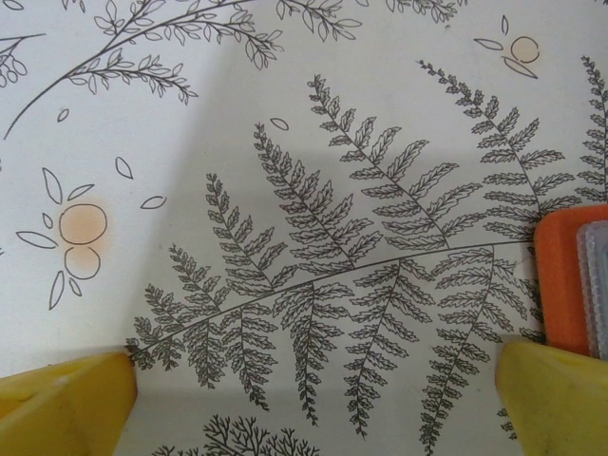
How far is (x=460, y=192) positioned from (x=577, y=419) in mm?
54

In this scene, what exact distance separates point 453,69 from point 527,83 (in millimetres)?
20

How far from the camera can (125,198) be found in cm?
9.7

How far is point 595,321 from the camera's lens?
84mm

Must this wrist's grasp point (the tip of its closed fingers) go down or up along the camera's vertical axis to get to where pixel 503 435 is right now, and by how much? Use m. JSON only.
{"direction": "down", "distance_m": 0.018}

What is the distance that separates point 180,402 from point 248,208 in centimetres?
5.3

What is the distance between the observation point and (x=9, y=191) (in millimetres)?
98

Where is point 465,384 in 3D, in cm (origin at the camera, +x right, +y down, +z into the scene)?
(4.0, 4.0, 9.4)

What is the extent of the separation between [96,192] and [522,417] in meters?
0.118

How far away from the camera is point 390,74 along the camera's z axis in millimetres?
98

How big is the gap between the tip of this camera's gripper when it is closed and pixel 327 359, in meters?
0.004

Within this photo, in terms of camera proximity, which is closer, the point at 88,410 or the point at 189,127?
the point at 88,410

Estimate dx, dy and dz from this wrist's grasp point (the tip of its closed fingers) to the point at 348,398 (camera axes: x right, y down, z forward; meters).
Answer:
(0.009, 0.009, 0.000)

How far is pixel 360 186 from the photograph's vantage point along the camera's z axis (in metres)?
0.097

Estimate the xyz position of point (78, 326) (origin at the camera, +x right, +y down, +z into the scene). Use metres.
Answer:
(-0.060, 0.025, 0.096)

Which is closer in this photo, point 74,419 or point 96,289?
point 74,419

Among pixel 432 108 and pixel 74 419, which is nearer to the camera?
pixel 74 419

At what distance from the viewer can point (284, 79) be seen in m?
0.098

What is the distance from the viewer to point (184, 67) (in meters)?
0.099

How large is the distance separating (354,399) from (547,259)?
0.059m

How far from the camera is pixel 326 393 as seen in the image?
0.094 m

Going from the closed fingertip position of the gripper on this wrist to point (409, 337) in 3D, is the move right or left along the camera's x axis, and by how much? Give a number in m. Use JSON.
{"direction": "right", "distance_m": 0.024}

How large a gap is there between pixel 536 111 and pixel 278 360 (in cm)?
9.4

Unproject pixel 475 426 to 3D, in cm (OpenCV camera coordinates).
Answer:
(4.3, 5.0, 9.3)

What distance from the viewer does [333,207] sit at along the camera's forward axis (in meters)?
0.096
